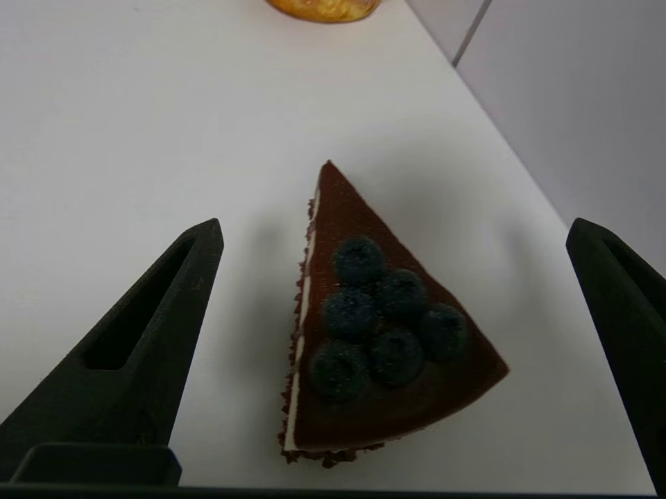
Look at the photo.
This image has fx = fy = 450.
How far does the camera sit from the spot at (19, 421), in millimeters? 69 mm.
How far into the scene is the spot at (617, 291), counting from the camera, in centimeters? 9.7 cm.
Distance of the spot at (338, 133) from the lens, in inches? 9.1 in.
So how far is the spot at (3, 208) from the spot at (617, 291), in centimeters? 21.7 cm.
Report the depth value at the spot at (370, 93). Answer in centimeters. 24.4 cm.
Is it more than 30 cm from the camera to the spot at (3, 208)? No.
